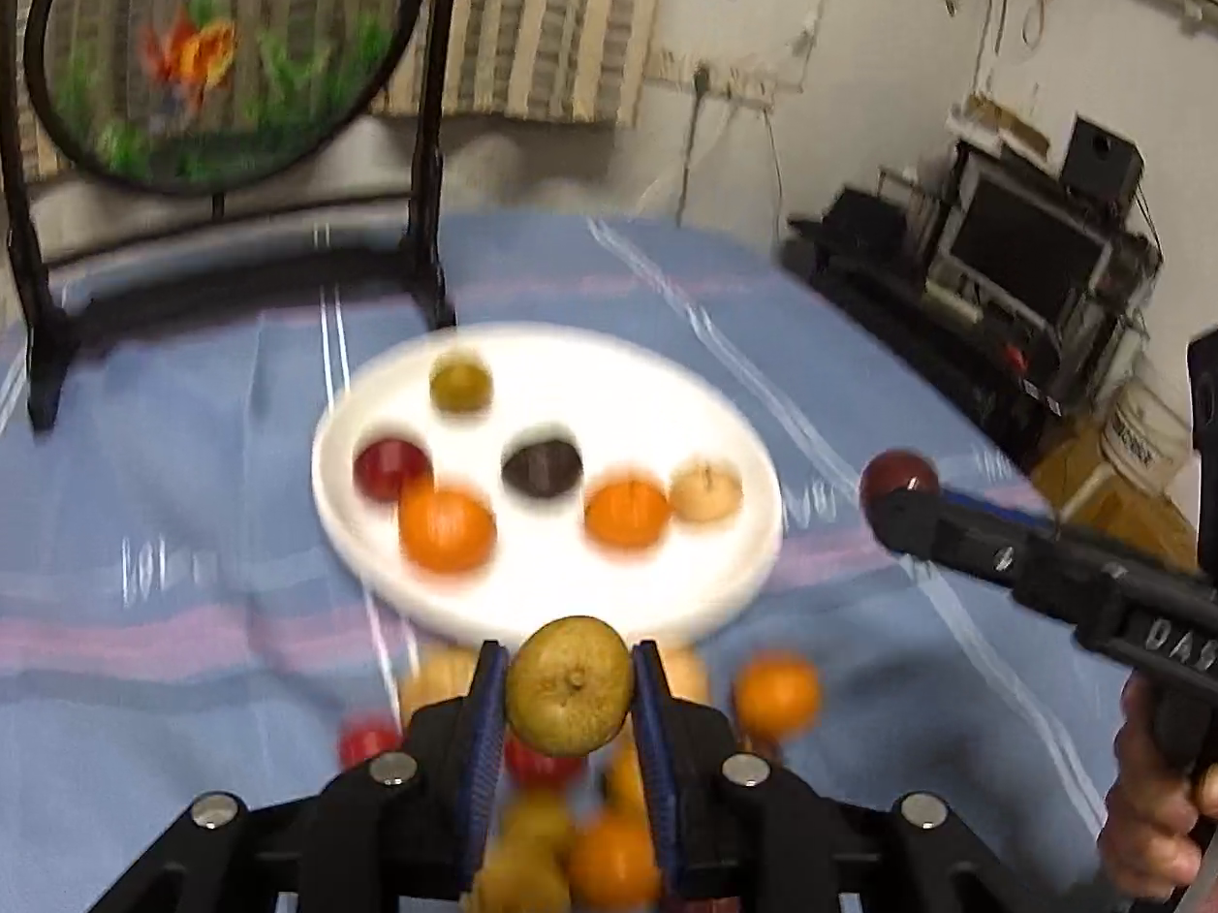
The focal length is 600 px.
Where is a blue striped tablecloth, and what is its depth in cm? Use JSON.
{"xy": [79, 616], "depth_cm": 22.2}
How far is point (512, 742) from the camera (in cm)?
21.0
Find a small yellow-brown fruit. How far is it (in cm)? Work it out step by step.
Pixel: (569, 683)
Edges: (569, 616), (569, 757)
Span in the image = 757 − 616 = 141 px
True span ≈ 2.8 cm
Depth = focal length × true span / span in the image = 600 × 2.8 / 141 = 11.9 cm
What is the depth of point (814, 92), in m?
1.08
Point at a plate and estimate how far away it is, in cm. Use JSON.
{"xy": [722, 440], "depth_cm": 36.8}
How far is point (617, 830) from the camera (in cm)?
18.5
